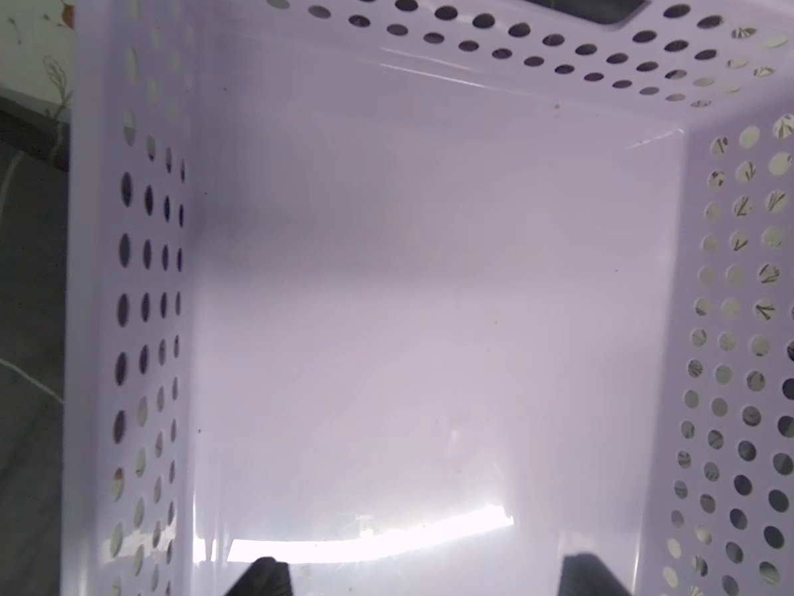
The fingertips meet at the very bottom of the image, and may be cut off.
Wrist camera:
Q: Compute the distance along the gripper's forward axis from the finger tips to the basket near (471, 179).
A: 6.0 inches
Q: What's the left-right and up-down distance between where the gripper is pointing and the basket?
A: 1.0 inches right and 2.0 inches up
